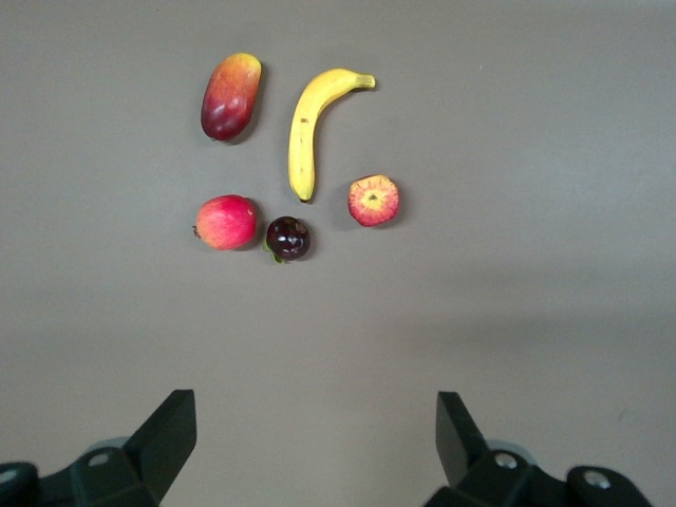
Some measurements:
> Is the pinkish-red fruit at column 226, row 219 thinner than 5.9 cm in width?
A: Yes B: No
B
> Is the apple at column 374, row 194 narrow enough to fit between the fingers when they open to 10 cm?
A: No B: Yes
B
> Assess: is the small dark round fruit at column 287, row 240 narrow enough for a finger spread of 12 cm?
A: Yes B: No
A
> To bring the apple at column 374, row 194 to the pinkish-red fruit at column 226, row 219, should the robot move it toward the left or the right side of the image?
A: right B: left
B
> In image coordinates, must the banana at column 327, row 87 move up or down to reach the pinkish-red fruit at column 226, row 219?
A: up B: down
B
